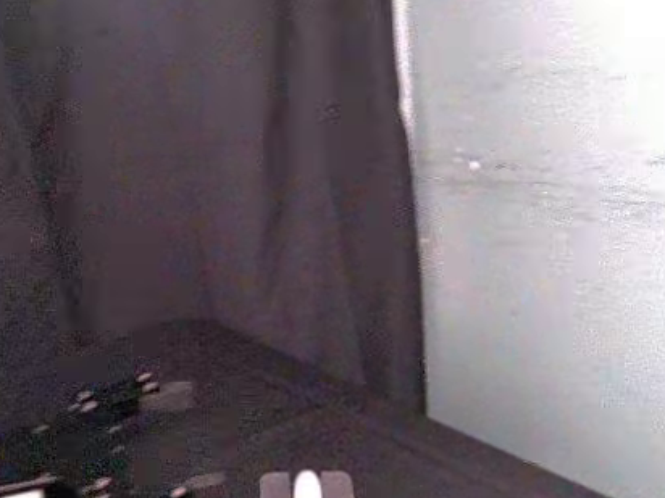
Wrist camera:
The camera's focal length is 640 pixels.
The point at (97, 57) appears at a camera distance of 743 millimetres.
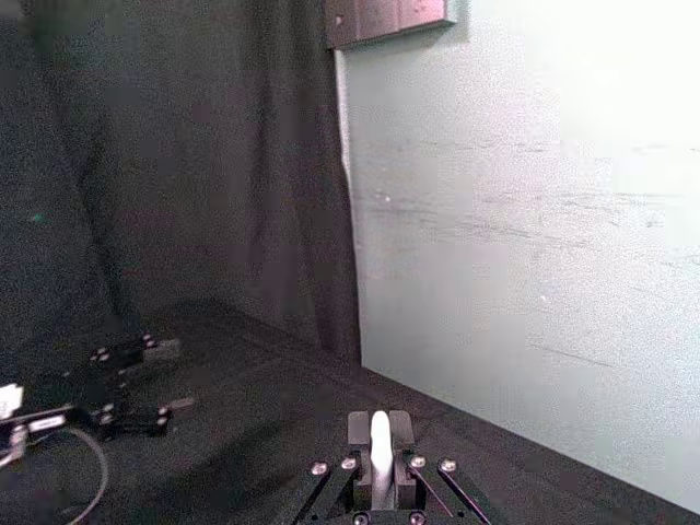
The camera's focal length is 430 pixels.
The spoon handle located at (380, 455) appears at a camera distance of 139 millimetres.
